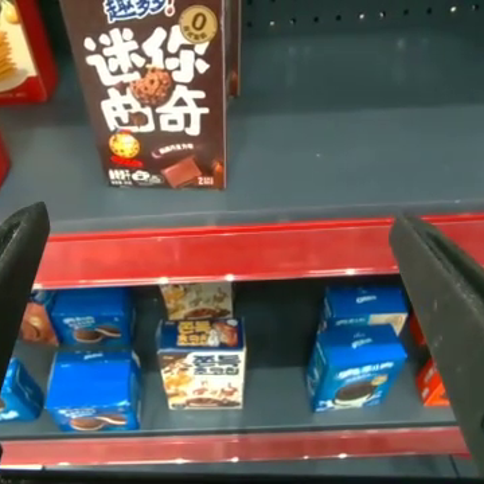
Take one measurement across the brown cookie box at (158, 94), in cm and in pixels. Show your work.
Real span ≈ 8.6 cm
Opposite edges: (84, 94), (227, 94)
Apparent span = 227 - 84 = 143 px
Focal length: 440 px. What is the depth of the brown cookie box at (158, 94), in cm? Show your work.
Distance from the camera = focal length * real span / apparent span = 440 * 8.6 / 143 = 26.5 cm
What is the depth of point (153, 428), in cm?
57.7
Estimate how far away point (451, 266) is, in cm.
10.0
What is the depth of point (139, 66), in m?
0.25
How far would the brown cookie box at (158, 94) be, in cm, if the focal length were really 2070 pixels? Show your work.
Distance from the camera = focal length * real span / apparent span = 2070 * 8.6 / 143 = 124.5 cm
